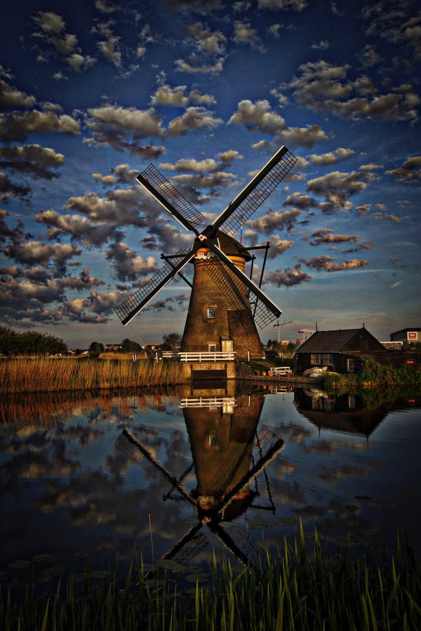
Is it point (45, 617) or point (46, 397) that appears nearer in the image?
point (45, 617)

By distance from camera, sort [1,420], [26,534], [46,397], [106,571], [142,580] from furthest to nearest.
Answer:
[46,397]
[1,420]
[26,534]
[106,571]
[142,580]

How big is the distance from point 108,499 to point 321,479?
3.37 m

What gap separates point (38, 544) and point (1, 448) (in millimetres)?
5282

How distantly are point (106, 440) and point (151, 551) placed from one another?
577cm

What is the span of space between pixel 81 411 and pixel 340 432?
28.3 feet

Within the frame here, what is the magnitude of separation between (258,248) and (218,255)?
8.47 ft

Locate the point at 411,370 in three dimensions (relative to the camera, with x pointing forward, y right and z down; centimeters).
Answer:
(2331, 1165, 317)

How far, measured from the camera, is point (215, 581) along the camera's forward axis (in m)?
3.11

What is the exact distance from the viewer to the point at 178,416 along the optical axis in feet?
42.1

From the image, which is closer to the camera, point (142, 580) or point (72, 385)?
point (142, 580)

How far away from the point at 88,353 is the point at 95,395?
25.0 metres

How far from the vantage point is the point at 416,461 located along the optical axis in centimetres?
744

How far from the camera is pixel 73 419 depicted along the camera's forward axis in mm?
12391

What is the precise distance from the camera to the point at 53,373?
60.8 feet

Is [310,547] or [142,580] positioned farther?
[310,547]

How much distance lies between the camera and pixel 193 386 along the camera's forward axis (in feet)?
76.6

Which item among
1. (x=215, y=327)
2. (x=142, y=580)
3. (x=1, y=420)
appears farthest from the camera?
(x=215, y=327)

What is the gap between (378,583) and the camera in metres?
3.30

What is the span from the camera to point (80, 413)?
1345 centimetres

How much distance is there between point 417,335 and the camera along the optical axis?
50.5 m

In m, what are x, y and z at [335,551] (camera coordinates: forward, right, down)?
(4.10, 1.28, 2.41)

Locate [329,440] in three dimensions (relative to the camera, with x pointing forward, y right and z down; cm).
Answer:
(942, 279, 293)
